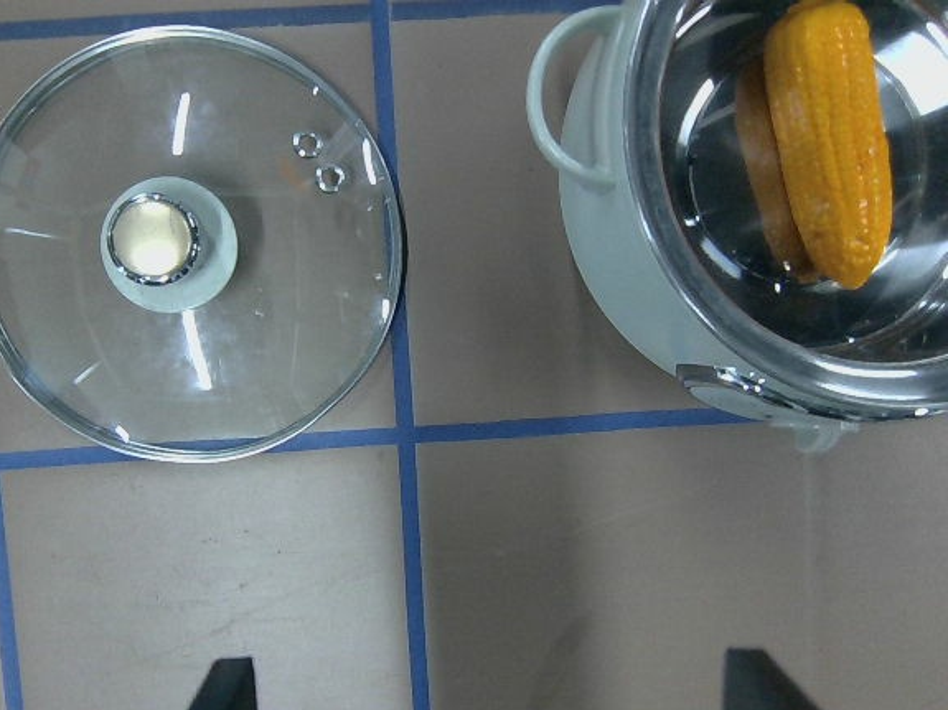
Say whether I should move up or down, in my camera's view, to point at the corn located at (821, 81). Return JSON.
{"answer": "up"}
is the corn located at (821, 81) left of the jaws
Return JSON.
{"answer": false}
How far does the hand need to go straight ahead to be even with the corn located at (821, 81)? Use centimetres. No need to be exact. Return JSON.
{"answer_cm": 21}
